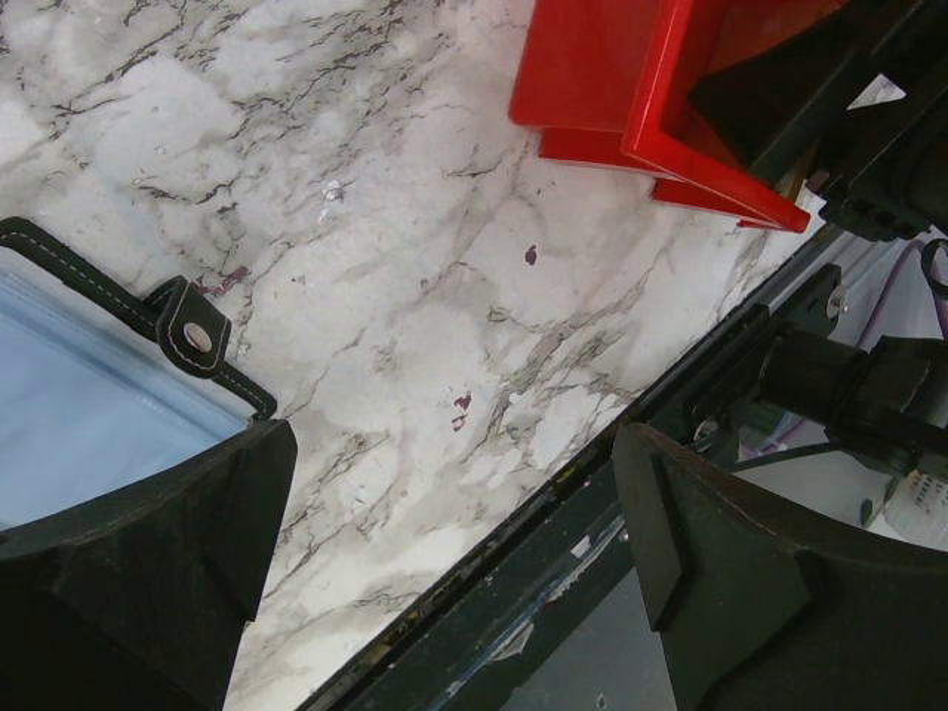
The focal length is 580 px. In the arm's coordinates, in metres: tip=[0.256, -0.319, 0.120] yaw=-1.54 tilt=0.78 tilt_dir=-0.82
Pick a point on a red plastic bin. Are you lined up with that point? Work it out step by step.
Red plastic bin: pixel (611, 67)
Going straight down, the gripper lands at: (301, 330)
Gap right in the picture ~ 0.106 m
Gap up in the picture ~ 0.095 m
Picture right, in the arm's axes = (cos(yaw), sin(yaw)) = (cos(-1.54), sin(-1.54)) = (0.031, -1.000)
Picture up, in the arm's axes = (-sin(yaw), cos(yaw)) = (1.000, 0.031)
Move = gap right * picture right + gap up * picture up = 0.106 * (0.031, -1.000) + 0.095 * (1.000, 0.031) = (0.098, -0.103) m
New position = tip + move = (0.256, -0.319) + (0.098, -0.103) = (0.354, -0.422) m
Length of the move = sqrt(0.098**2 + (-0.103)**2) = 0.142 m
Lined up (within 0.02 m)? 0.142 >= 0.02, so no
